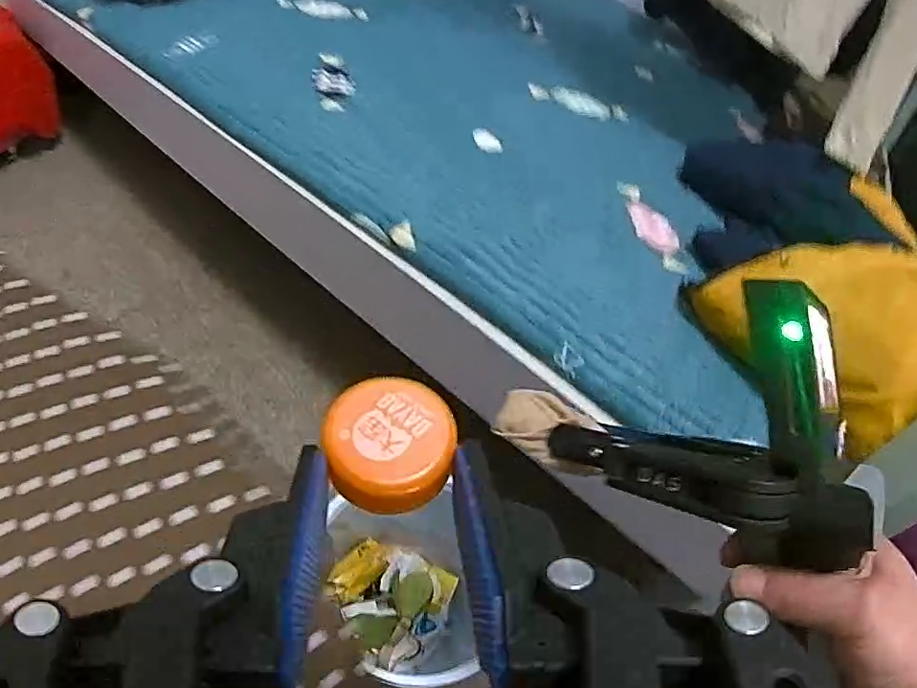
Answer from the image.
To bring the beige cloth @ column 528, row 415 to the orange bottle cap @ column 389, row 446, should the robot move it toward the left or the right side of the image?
left
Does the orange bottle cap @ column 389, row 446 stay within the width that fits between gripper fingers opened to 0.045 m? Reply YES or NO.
YES
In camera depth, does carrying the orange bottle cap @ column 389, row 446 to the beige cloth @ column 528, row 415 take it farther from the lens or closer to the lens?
farther
